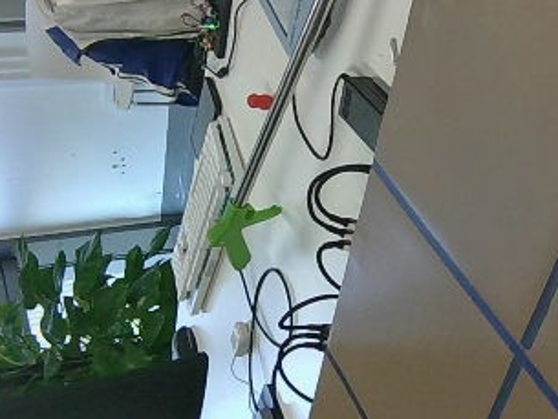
Point (418, 343) and point (86, 19): which of them is farther from the lens?
Answer: point (86, 19)
Going by depth from the camera, is point (171, 10) the nearer one relative to point (198, 366)?
Answer: no
How far away does point (182, 377) sit from the point where this was shot?
Answer: 109.2 cm
Does the camera see point (474, 299) from a shorter distance than point (332, 55)?
Answer: yes
What's the straight distance from point (182, 377) over to point (474, 299)?
Answer: 54.9 cm
Quick check: how far is point (86, 19) from point (332, 55)?
Answer: 80.2 cm
